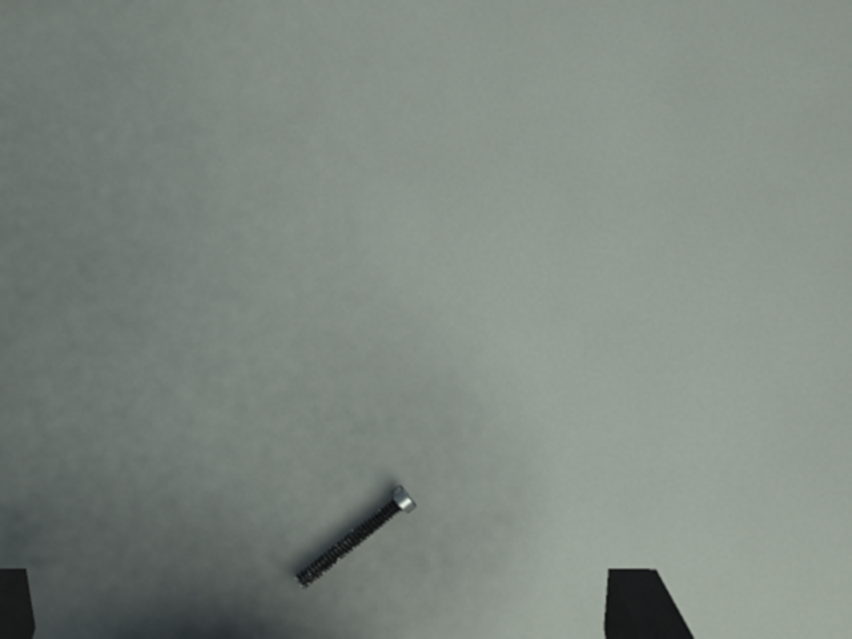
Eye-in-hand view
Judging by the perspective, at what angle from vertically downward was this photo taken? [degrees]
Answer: 9
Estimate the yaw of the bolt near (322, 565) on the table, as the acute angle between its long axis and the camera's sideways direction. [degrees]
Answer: 38
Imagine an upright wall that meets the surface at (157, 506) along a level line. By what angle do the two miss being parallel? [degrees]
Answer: 90
